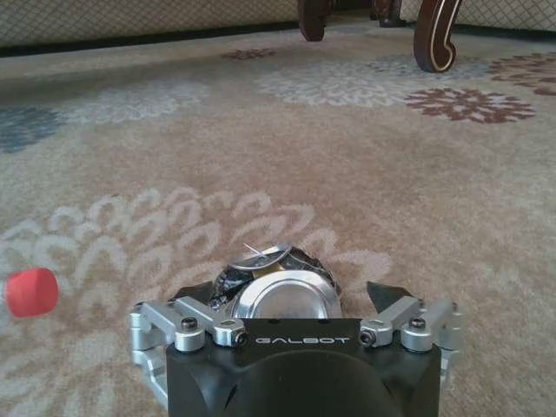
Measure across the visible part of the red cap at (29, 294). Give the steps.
Actual size ≈ 3.1 cm
Edges: (25, 270), (33, 316)
Size in the image = √((33 - 25)² + (316 - 270)²) = 47 px
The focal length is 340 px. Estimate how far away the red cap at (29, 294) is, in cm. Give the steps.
Distance from the camera = focal length · actual size / size in the image = 340 · 3.1 / 47 = 22.4 cm
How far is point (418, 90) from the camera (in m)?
0.704
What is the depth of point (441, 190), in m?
0.377
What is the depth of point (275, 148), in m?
0.494
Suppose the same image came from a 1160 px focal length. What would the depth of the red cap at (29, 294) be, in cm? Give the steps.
Distance from the camera = focal length · actual size / size in the image = 1160 · 3.1 / 47 = 76.5 cm
